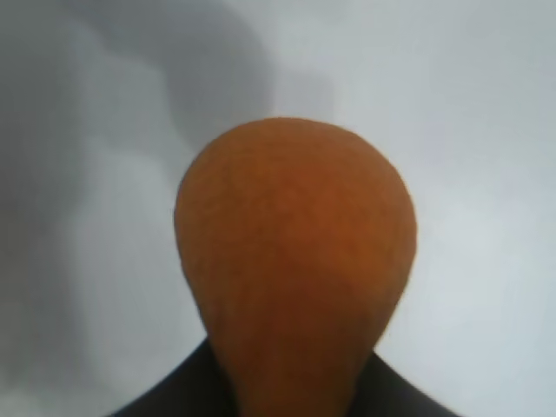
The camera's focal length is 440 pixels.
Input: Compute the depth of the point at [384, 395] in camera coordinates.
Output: 0.070 m
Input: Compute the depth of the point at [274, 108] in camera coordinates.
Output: 0.282 m
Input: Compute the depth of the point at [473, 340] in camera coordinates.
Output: 0.286 m
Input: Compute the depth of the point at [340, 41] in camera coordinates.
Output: 0.275 m
